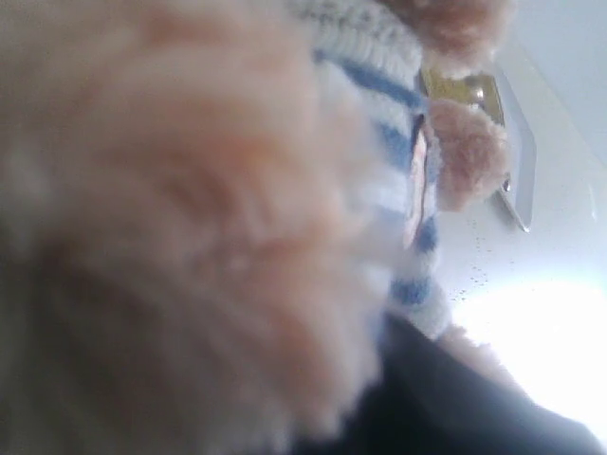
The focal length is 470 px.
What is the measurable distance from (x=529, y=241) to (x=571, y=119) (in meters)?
0.542

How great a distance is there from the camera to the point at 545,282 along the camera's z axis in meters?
0.598

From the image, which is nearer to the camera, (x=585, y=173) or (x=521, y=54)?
(x=521, y=54)

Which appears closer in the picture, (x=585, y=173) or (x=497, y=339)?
(x=497, y=339)

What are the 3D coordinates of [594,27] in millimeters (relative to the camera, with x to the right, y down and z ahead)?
(450, -277, 725)

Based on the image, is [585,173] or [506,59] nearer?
[506,59]

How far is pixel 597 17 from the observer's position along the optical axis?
70.5cm

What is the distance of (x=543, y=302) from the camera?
573mm

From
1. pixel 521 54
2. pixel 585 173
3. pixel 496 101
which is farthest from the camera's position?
pixel 585 173

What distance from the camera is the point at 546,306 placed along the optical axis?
58.0 cm

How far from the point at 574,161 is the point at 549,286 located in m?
0.428

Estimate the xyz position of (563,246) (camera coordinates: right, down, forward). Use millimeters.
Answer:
(395, 61, 711)

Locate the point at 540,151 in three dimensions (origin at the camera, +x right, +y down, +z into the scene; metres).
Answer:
(0.372, -0.086, 0.735)

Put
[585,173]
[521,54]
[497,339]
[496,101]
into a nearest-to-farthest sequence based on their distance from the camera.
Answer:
[497,339] → [496,101] → [521,54] → [585,173]

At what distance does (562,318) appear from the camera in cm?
62.2

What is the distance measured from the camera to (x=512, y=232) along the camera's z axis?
546 millimetres

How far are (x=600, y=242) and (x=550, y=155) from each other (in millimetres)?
278

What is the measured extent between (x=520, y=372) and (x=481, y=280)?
10.6 centimetres

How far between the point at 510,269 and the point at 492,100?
220mm

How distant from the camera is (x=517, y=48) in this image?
30.40 inches

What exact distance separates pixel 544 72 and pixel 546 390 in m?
0.573

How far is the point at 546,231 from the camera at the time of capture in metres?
0.657

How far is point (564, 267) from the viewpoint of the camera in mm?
683
